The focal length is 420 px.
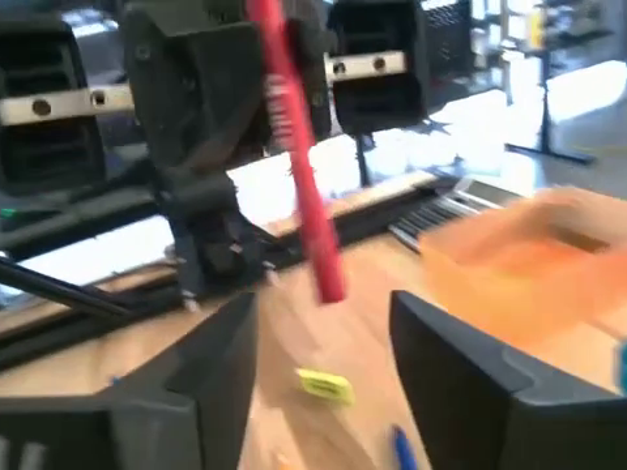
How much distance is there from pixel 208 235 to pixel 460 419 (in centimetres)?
49.0

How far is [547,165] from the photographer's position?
9.649 ft

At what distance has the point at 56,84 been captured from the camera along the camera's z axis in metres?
0.15

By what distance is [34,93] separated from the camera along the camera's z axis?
14.8 cm

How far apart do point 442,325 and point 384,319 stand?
0.36 meters

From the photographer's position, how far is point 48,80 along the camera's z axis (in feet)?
0.49

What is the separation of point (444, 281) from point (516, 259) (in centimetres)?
12.3

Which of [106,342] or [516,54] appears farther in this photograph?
[516,54]

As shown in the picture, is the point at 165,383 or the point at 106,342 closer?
the point at 165,383

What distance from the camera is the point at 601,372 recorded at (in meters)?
0.33

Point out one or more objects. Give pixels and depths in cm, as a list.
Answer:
- yellow-green eraser (320, 384): 35.0 cm

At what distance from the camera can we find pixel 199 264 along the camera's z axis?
53.9cm

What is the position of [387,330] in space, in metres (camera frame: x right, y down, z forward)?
(0.071, 0.093, 0.416)

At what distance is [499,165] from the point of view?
3127 mm

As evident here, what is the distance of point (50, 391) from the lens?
1.402 ft

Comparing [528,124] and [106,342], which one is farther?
[528,124]

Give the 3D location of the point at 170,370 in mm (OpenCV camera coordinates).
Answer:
(-22, 21, 64)

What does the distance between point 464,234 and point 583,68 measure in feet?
14.95
